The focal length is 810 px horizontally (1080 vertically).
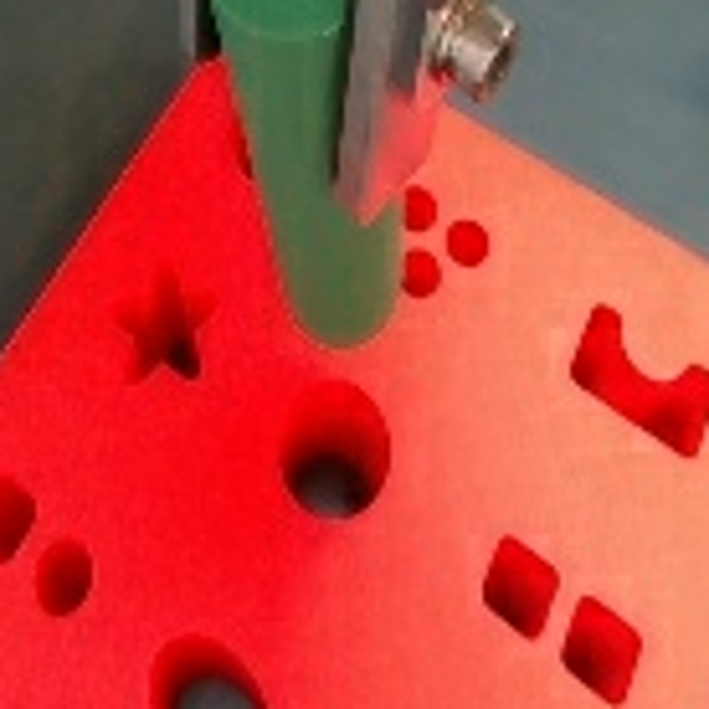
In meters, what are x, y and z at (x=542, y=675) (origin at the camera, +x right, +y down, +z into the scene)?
(0.052, 0.067, 0.241)

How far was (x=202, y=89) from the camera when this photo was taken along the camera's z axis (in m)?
0.305

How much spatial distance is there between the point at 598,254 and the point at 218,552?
15.0 cm

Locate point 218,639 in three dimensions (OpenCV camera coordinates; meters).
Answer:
(-0.040, 0.062, 0.237)

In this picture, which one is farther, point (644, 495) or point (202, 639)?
point (644, 495)

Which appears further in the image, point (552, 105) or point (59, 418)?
point (552, 105)

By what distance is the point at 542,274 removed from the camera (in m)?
0.286

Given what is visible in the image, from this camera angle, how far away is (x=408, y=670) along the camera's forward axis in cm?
23.9

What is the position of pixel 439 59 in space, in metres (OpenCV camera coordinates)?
(0.012, -0.032, 0.115)

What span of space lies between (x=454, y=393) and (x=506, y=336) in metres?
0.024

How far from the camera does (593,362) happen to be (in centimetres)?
29.6

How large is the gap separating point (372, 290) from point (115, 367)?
115 millimetres

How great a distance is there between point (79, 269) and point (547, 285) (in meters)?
0.162

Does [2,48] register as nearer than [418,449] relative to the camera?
No

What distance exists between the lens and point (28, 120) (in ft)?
0.995

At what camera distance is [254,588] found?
0.797 ft

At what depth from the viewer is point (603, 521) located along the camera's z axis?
0.258 m

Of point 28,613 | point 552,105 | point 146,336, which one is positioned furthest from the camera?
point 552,105

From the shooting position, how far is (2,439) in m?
0.252

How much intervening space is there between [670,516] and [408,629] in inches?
3.32

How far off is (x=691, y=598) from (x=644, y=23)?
0.228 meters

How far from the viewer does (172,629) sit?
237 millimetres

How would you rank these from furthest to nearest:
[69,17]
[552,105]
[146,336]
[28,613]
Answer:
[552,105] → [69,17] → [146,336] → [28,613]
